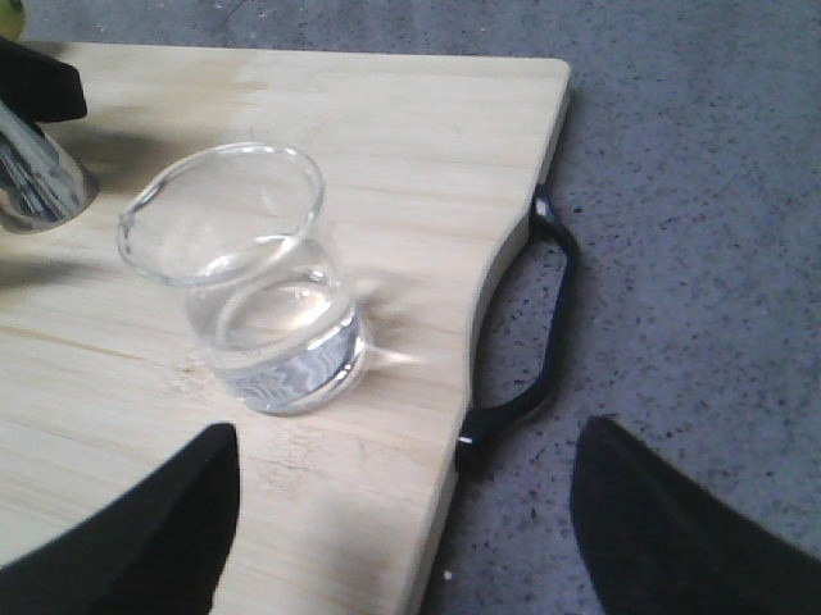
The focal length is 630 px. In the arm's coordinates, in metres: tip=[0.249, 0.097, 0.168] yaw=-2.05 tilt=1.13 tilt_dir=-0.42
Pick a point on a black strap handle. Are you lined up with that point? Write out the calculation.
Black strap handle: at (482, 423)
Where the gripper would land, going straight down: (444, 559)
Error right in the image ≈ 0.012 m
Error up in the image ≈ 0.032 m
Image right, in the arm's axes = (cos(yaw), sin(yaw)) = (cos(-2.05), sin(-2.05)) = (-0.461, -0.887)
Image up, in the arm's axes = (-sin(yaw), cos(yaw)) = (0.887, -0.461)
Move = error right × image right + error up × image up = 0.012 × (-0.461, -0.887) + 0.032 × (0.887, -0.461) = (0.023, -0.025) m
Goal = tip + move = (0.249, 0.097) + (0.023, -0.025) = (0.272, 0.072) m
Length of the move = √(0.023² + (-0.025)²) = 0.034 m
Lined up (within 0.02 m)? 0.034 ≥ 0.02, so no
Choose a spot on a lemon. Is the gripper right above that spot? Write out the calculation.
Lemon: at (9, 26)
Where the gripper would land, going straight down: (444, 559)
Error right in the image ≈ -0.211 m
Error up in the image ≈ 0.279 m
Image right, in the arm's axes = (cos(yaw), sin(yaw)) = (cos(-2.05), sin(-2.05)) = (-0.461, -0.887)
Image up, in the arm's axes = (-sin(yaw), cos(yaw)) = (0.887, -0.461)
Move = error right × image right + error up × image up = -0.211 × (-0.461, -0.887) + 0.279 × (0.887, -0.461) = (0.345, 0.059) m
Goal = tip + move = (0.249, 0.097) + (0.345, 0.059) = (0.594, 0.156) m
Length of the move = √(0.345² + 0.059²) = 0.350 m
Lined up (within 0.02 m)? 0.350 ≥ 0.02, so no
